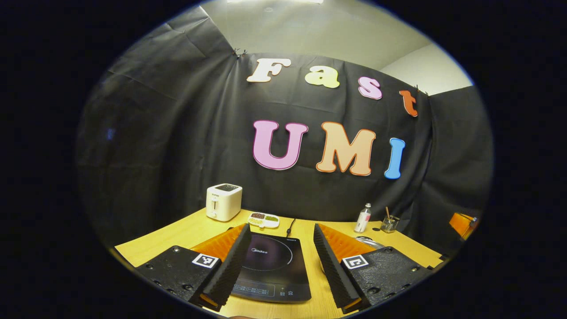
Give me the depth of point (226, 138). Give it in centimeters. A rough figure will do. About 82 centimeters.
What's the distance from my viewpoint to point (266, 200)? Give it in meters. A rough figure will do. About 0.80 meters.
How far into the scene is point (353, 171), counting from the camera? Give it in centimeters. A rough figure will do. About 73 centimeters.
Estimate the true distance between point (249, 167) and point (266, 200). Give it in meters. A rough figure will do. About 0.24 meters.
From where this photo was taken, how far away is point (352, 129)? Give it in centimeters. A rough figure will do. About 73 centimeters.
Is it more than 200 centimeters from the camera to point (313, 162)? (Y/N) N.
